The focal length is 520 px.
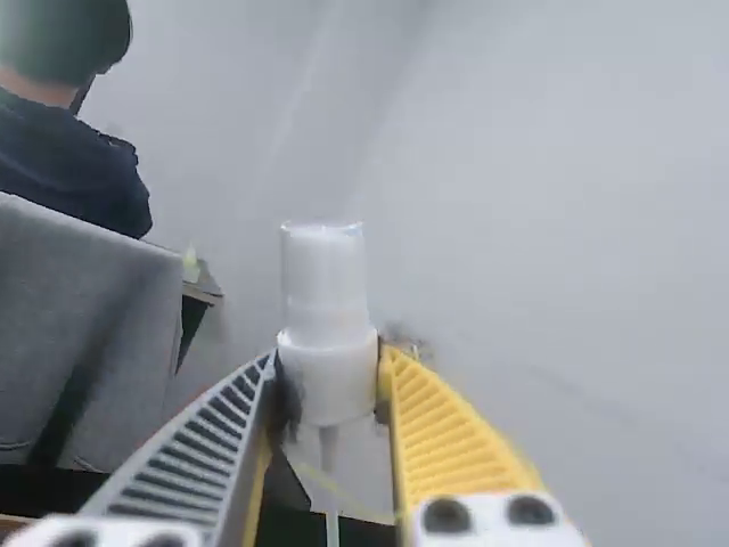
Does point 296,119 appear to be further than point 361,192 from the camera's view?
Yes

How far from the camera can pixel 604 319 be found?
712 millimetres

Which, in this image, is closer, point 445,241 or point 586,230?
point 586,230

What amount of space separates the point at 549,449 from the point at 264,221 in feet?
2.74

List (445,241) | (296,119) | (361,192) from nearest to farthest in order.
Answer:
1. (445,241)
2. (361,192)
3. (296,119)

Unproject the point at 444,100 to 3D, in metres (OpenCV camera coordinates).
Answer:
(0.177, -0.315, 0.984)

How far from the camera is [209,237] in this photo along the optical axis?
52.87 inches

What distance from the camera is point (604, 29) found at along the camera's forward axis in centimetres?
79.4

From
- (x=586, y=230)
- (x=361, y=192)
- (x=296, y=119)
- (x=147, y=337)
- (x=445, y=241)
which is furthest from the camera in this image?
(x=296, y=119)

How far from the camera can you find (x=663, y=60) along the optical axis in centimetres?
72.2

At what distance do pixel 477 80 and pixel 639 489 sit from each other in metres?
0.69

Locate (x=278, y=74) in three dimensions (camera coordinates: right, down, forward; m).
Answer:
(-0.183, -0.483, 1.304)

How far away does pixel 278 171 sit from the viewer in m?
1.30

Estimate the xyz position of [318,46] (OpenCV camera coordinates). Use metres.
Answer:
(-0.081, -0.542, 1.275)

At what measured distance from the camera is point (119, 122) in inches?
48.30

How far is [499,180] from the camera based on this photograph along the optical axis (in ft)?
2.84

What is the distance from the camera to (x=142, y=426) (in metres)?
0.62

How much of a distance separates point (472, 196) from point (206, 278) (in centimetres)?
73.6

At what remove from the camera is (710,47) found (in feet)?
2.25

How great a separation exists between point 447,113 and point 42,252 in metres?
0.72

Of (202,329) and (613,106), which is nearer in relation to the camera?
(613,106)

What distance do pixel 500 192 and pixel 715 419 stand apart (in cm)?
43.6

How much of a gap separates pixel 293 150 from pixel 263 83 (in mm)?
193
